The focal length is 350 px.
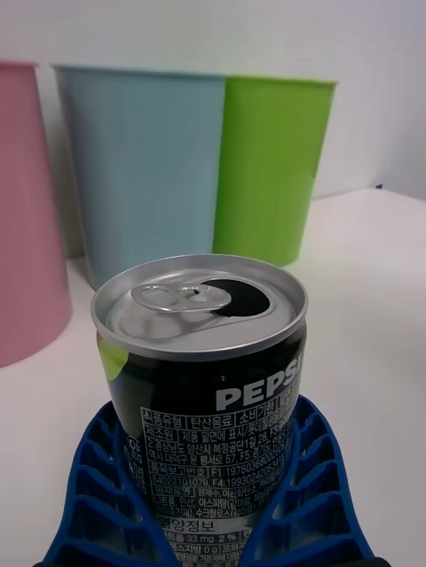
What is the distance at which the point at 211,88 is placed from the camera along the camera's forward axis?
0.295m

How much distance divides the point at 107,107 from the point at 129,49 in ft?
0.566

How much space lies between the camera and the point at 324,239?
1.854 feet

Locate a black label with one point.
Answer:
(191, 385)

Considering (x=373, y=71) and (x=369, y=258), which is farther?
(x=373, y=71)

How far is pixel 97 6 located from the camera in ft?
1.175

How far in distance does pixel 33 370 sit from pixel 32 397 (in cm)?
3.1

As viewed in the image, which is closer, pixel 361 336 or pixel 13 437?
pixel 13 437

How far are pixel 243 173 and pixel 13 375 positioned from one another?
0.307 metres

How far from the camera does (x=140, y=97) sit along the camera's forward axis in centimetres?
27.2

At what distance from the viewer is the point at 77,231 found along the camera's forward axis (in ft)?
1.519

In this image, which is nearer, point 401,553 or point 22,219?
point 401,553

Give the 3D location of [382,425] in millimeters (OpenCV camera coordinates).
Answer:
(126, 104, 255)

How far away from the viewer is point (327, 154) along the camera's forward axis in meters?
0.700

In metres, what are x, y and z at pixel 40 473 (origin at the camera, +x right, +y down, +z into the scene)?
(-0.107, 0.118, 0.216)

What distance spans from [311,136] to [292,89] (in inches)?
2.34

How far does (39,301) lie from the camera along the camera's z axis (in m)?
0.296

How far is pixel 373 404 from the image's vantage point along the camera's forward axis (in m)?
0.273
